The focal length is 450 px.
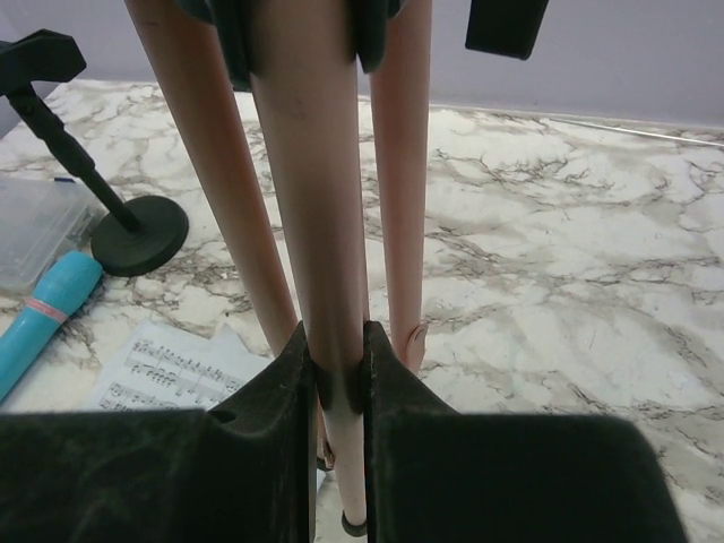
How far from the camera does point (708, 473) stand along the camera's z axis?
318 millimetres

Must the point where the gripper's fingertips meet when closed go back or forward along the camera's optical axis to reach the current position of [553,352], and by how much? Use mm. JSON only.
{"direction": "forward", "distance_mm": 233}

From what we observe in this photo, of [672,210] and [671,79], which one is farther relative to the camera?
[671,79]

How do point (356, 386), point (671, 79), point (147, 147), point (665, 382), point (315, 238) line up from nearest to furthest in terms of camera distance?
point (315, 238), point (356, 386), point (665, 382), point (671, 79), point (147, 147)

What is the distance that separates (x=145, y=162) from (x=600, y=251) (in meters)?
0.561

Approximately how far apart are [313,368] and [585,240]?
1.343 ft

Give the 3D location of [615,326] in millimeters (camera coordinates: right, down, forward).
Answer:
(221, 45, 388)

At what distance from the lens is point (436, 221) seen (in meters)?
0.476

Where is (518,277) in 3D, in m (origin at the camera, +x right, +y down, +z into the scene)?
(0.147, 0.003, 0.426)

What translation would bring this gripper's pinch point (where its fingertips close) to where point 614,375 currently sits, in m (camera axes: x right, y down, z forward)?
(0.213, 0.064, 0.216)

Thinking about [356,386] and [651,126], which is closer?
[356,386]

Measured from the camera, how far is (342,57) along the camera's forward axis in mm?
66

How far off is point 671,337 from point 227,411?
41.5 cm

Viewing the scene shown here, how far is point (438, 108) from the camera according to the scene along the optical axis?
580mm

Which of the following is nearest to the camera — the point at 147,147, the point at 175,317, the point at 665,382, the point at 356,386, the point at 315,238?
the point at 315,238

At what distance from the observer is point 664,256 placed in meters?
0.421

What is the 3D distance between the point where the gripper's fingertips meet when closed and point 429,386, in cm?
24.8

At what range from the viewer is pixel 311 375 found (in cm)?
9.8

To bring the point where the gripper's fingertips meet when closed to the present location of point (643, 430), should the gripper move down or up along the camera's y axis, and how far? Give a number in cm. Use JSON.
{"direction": "down", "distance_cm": 10.1}

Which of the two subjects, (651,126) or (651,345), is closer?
(651,345)

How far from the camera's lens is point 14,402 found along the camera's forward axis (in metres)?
0.414

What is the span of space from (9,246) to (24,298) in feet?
0.191

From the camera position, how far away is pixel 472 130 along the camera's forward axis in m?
0.549

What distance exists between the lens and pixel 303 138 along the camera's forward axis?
7.2 centimetres

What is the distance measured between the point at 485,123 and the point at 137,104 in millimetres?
516

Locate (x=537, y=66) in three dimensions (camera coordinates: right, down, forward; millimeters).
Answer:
(205, -249, 523)

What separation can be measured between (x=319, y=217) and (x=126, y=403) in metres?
0.397
